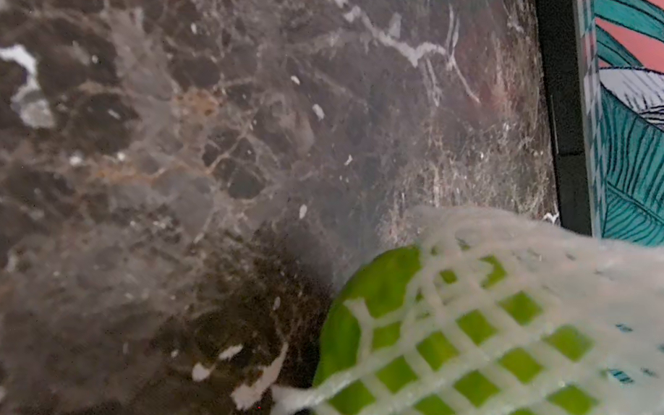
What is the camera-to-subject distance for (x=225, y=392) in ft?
0.360

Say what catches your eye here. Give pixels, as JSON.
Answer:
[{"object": "fruit", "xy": [365, 298]}]

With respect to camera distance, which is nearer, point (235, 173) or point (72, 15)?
point (72, 15)

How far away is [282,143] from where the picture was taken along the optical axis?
0.131 meters

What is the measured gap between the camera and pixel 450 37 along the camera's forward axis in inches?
9.44

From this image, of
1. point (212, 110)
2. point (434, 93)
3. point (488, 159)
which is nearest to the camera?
point (212, 110)

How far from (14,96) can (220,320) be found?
0.057m

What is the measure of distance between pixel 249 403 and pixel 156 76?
0.237 feet

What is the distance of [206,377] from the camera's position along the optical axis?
0.345ft

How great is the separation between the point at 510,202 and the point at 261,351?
244mm

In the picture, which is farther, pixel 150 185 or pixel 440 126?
pixel 440 126

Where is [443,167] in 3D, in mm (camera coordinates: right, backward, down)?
(51, -224, -17)

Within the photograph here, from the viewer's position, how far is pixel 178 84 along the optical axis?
104mm

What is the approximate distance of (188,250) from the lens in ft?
0.341

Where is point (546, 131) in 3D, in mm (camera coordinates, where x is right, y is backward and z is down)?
(187, -424, -61)

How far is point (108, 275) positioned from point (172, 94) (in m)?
0.037

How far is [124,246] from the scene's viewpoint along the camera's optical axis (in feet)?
0.301

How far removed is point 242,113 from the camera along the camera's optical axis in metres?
0.119
